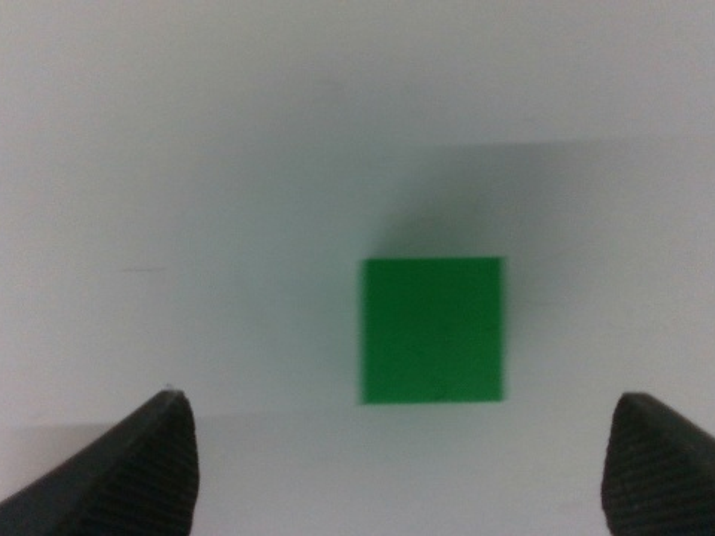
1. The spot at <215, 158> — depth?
From the viewpoint of this photo, the spot at <215, 158> is 28 cm away.
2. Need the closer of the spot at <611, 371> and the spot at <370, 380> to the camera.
Comparing how far the spot at <611, 371> and the spot at <370, 380> are from the camera, the nearer is the spot at <370, 380>.
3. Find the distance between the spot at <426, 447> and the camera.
In camera coordinates, the spot at <426, 447> has a depth of 28 cm.
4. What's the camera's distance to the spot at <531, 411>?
The camera is separated from the spot at <531, 411> by 28 cm.
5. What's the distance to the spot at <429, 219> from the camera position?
Along the camera's viewing axis, the spot at <429, 219> is 28 cm out.
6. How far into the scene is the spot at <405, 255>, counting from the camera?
The estimated depth of the spot at <405, 255> from the camera is 28 cm.
